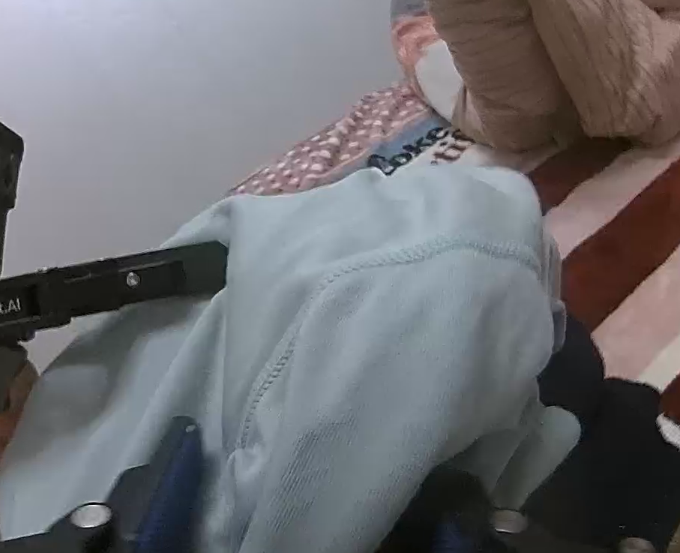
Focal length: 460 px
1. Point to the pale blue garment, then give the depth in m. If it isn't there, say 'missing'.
(342, 344), 0.094 metres
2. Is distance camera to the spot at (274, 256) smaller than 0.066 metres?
No
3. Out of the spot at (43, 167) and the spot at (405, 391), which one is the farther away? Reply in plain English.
Comparing the spot at (405, 391) and the spot at (43, 167), the more distant object is the spot at (43, 167).
